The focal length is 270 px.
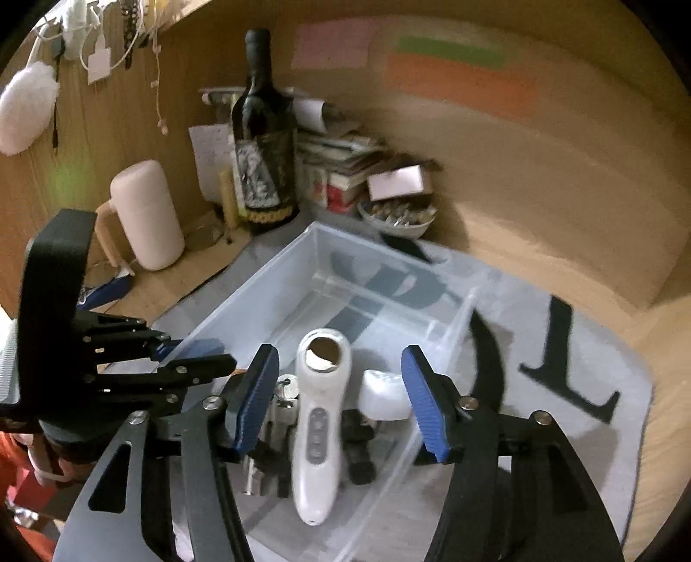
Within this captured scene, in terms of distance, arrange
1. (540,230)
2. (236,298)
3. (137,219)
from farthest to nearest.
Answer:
(540,230) → (137,219) → (236,298)

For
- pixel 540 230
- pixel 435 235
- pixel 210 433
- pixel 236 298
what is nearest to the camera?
pixel 210 433

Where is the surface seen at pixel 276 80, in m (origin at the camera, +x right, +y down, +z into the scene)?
(-0.115, -0.382, 0.377)

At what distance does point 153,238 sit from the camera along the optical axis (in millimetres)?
295

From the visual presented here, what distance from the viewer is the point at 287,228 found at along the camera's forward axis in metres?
0.33

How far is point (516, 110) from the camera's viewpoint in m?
0.22

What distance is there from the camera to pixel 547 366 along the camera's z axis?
0.21 m

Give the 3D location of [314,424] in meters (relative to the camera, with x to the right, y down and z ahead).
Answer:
(-0.017, 0.096, 0.169)

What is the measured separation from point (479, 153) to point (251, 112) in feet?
0.95

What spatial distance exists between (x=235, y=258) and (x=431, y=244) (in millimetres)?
255

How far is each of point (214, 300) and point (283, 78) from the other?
0.40 meters

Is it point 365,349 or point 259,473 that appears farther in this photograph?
point 365,349

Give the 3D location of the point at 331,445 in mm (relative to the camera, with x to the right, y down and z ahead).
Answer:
(-5, 110, 162)

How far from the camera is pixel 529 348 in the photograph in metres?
0.23

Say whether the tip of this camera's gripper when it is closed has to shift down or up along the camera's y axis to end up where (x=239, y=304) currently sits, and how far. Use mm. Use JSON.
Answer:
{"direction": "up", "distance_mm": 23}

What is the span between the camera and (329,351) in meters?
0.20

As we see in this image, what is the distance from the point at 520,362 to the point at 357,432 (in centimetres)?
18.5

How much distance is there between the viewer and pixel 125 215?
0.25 metres

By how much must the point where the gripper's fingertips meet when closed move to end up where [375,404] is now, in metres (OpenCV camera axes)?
(0.025, 0.044, 0.040)

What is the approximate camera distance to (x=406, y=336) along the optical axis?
25.1 cm

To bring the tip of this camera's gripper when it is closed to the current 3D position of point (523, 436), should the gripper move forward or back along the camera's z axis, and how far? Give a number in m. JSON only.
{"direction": "back", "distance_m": 0.070}

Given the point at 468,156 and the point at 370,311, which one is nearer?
the point at 370,311

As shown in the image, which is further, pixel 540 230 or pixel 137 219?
pixel 540 230

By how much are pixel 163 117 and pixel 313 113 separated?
0.24 m

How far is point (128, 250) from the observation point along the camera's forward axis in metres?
0.33

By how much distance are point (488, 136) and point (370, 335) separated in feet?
0.96

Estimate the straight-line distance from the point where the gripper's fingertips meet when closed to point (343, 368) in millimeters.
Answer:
64
